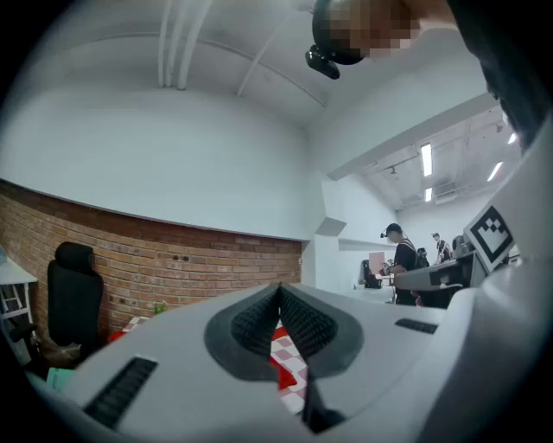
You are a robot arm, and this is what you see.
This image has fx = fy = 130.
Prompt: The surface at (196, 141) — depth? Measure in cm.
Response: 84.3 cm

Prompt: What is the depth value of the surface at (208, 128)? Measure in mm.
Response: 918 mm

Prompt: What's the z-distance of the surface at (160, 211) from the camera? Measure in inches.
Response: 25.3 in

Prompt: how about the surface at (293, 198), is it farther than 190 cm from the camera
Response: No

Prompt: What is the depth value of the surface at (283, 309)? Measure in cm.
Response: 9.7 cm

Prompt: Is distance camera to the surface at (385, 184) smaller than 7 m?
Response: Yes

